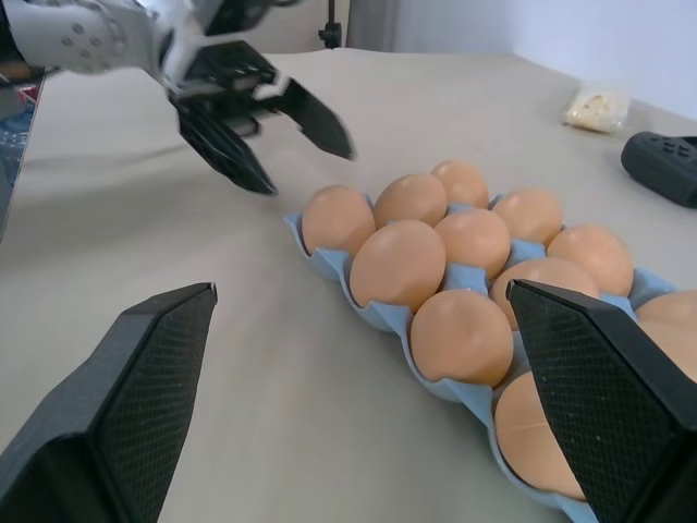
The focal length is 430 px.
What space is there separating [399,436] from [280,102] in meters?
0.22

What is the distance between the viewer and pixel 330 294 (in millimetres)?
241

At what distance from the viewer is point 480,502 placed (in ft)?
0.51

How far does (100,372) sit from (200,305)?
0.03 m

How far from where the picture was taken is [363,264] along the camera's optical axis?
20.1cm

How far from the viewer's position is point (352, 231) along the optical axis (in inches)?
9.05

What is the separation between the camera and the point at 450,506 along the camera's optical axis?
6.03 inches

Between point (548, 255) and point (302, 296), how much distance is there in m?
0.13

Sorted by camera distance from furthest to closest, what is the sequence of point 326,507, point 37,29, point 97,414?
point 37,29, point 326,507, point 97,414

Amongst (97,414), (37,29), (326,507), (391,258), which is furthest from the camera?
(37,29)

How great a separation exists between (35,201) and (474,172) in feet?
0.96

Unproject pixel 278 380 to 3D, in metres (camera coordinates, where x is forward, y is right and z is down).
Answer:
(0.192, -0.029, 0.054)

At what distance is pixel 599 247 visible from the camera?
0.684ft

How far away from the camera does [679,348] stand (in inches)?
6.01

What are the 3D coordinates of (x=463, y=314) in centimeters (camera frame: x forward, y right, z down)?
(16.5, 4.6, 2.1)

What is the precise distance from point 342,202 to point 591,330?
0.17 meters

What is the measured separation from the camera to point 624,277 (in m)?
0.21

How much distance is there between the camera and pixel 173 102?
0.882 ft

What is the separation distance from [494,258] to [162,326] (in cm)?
17.4

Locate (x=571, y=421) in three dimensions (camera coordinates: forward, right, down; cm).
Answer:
(7.7, 4.1, 2.9)

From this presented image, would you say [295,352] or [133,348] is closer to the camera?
[133,348]

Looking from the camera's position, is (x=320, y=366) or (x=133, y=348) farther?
(x=320, y=366)

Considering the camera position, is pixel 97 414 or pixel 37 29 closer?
pixel 97 414
